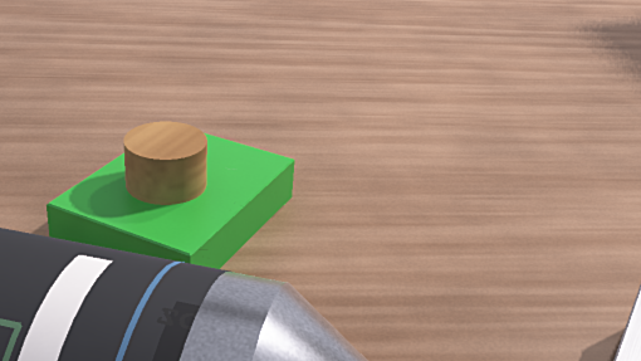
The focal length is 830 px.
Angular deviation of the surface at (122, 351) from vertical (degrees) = 66 deg
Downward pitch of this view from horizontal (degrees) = 30 deg
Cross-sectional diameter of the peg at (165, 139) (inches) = 1 inch
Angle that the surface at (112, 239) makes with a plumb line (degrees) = 0 deg
